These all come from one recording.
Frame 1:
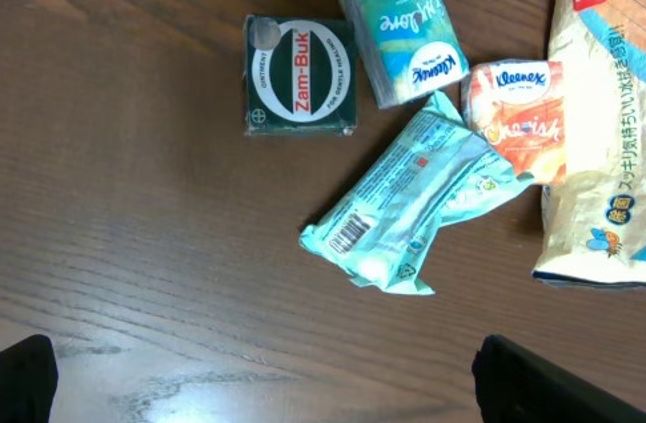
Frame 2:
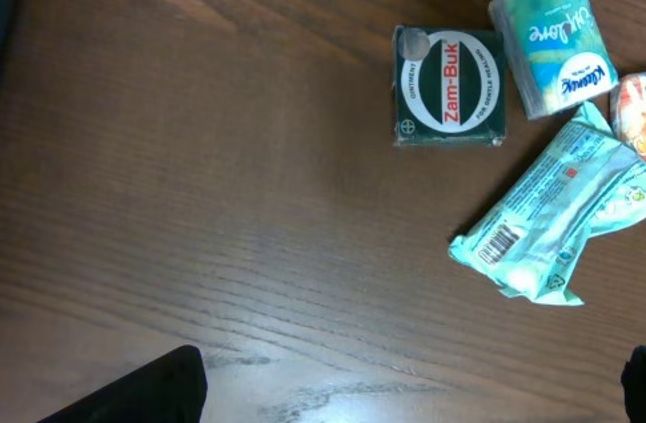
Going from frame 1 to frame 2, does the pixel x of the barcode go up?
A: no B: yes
B
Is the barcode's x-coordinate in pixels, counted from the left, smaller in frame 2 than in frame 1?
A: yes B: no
B
